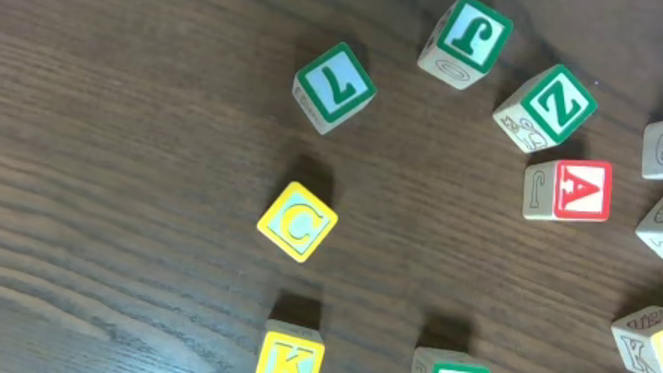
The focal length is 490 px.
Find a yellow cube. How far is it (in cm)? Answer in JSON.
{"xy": [298, 220], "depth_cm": 23.9}
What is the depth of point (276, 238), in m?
0.240
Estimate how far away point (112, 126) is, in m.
0.264
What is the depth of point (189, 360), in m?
0.270
